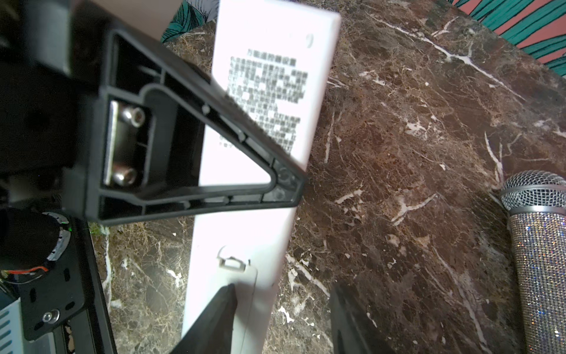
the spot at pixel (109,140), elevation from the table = 204mm
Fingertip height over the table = 151mm
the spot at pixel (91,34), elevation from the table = 222mm
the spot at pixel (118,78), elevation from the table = 213mm
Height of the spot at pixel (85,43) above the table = 222mm
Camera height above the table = 257mm
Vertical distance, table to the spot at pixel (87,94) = 212mm
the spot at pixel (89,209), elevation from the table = 191mm
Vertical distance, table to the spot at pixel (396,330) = 0mm
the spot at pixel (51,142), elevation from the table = 209mm
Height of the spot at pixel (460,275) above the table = 0mm
